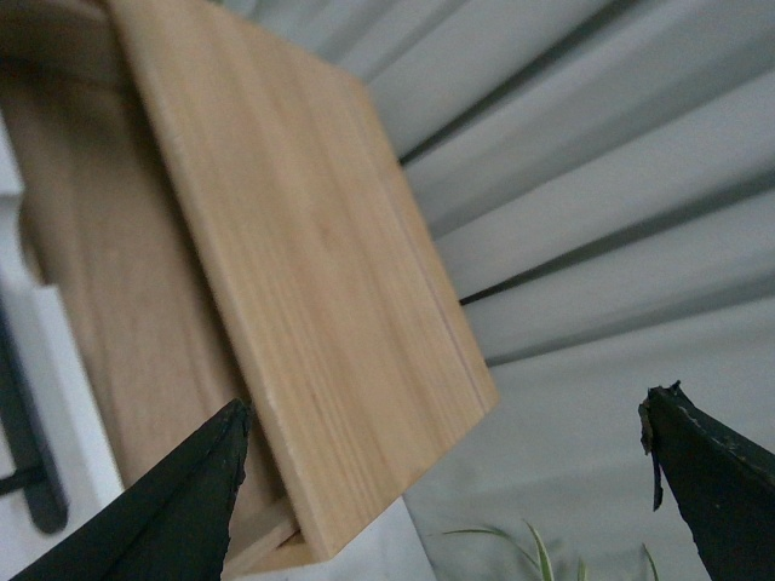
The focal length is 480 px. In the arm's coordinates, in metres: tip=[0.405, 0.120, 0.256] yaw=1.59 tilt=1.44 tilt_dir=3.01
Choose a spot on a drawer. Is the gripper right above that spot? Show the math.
Drawer: at (222, 223)
Spot straight below the gripper: (119, 548)
Error right in the picture ~ -0.020 m (measured in the arm's xy plane; from this camera angle, the point appears right of the landing spot)
Error up in the picture ~ 0.153 m
Picture right, in the arm's axes = (cos(yaw), sin(yaw)) = (cos(1.59), sin(1.59)) = (-0.019, 1.000)
Picture up, in the arm's axes = (-sin(yaw), cos(yaw)) = (-1.000, -0.019)
Move = error right * picture right + error up * picture up = -0.020 * (-0.019, 1.000) + 0.153 * (-1.000, -0.019) = (-0.153, -0.023) m
Target = tip + move = (0.405, 0.120) + (-0.153, -0.023) = (0.252, 0.097) m
Length of the move = sqrt((-0.153)**2 + (-0.023)**2) = 0.155 m
Lined up (within 0.02 m)? 0.155 >= 0.02, so no
